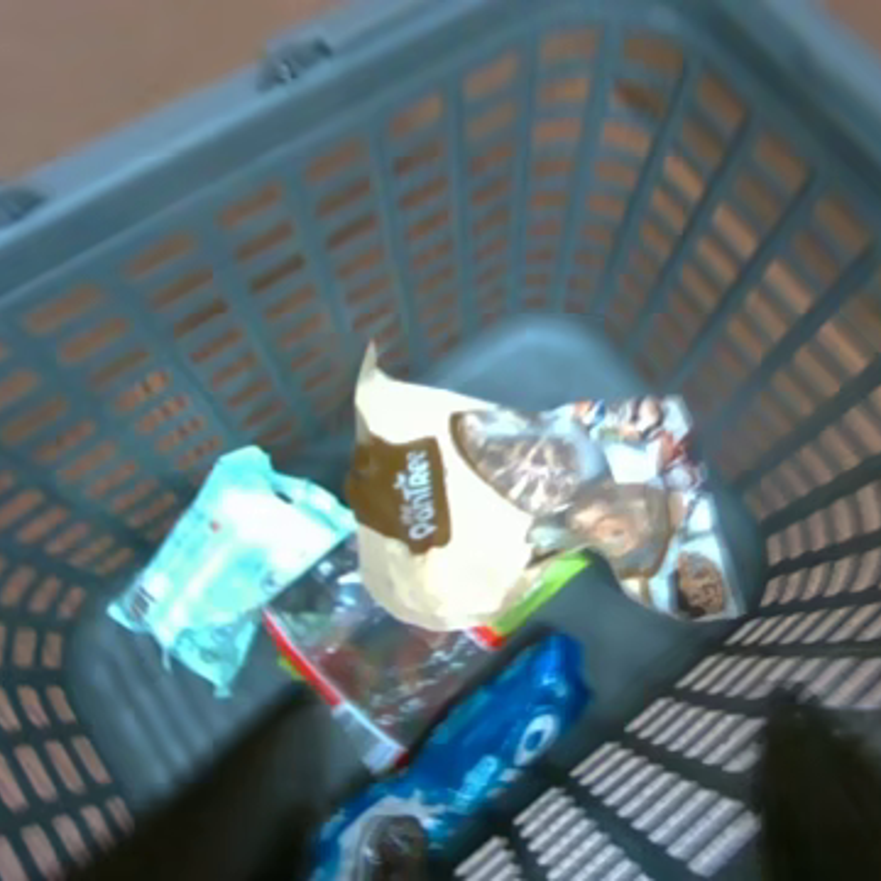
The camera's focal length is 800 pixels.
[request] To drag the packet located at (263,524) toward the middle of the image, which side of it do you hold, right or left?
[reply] Right.
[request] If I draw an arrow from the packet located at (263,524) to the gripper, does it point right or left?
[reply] Right.
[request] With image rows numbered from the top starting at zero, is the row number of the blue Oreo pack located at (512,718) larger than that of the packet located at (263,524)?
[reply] Yes.
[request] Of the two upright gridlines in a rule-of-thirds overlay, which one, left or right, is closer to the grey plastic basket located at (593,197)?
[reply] Right.
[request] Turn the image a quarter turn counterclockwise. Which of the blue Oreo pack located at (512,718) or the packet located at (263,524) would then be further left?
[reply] The packet.
